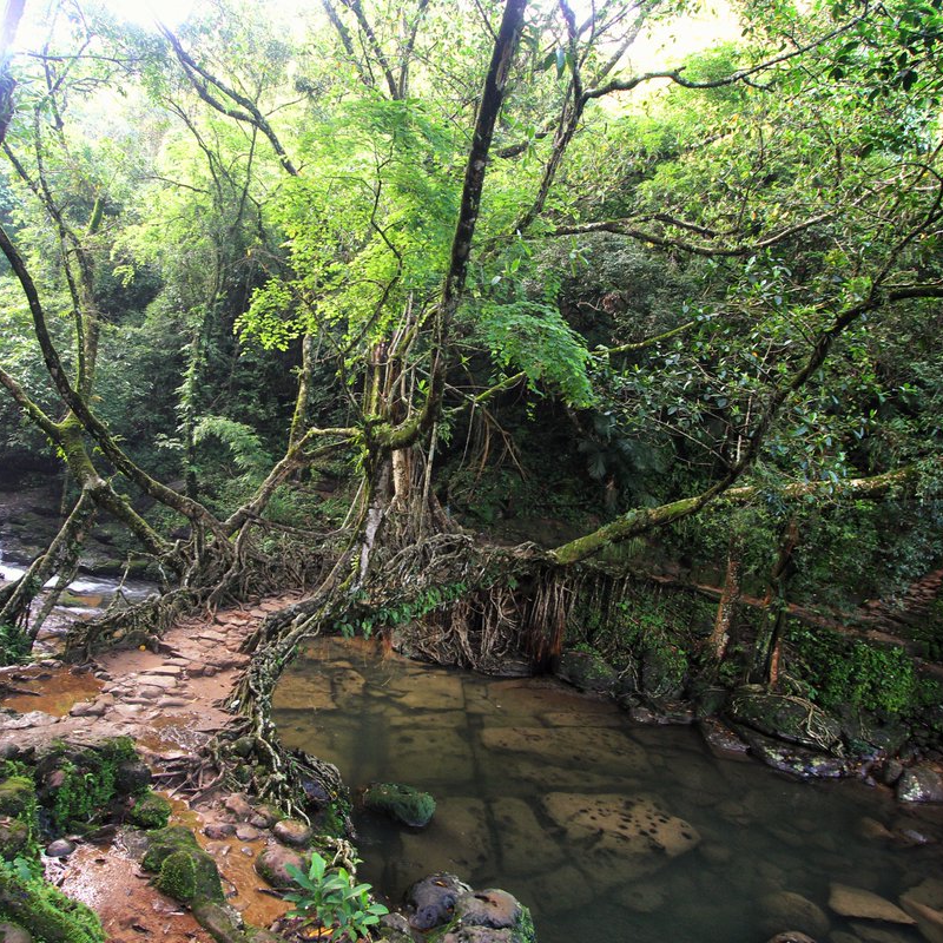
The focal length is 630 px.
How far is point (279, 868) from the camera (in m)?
3.95
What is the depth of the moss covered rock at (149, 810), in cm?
395.3
